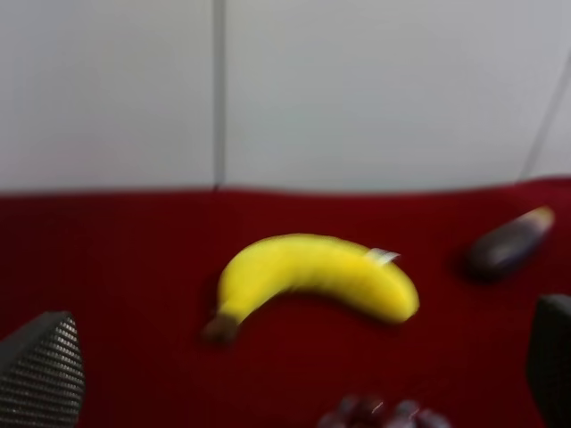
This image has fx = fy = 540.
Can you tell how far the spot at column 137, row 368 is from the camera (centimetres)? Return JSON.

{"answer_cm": 41.2}

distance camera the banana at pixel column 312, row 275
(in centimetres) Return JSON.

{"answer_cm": 47.6}

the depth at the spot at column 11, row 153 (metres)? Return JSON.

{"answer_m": 0.544}

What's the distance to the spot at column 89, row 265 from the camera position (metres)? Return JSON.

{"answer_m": 0.486}

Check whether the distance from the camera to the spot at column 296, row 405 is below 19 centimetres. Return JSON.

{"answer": false}

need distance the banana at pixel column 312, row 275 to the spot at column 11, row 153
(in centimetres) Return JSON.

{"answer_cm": 32.4}

